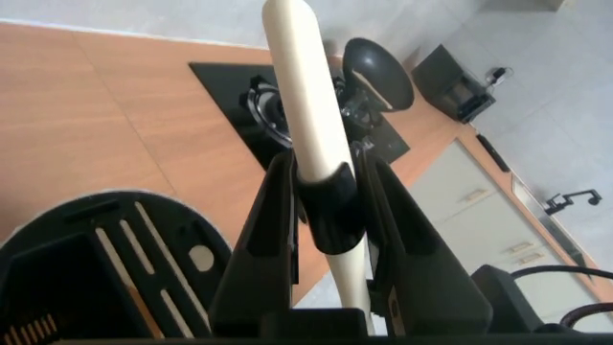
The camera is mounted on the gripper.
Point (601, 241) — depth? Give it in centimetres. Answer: 174cm
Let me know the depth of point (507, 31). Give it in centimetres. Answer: 172cm
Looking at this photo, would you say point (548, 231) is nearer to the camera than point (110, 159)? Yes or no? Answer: no
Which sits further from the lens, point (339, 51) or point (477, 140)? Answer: point (477, 140)
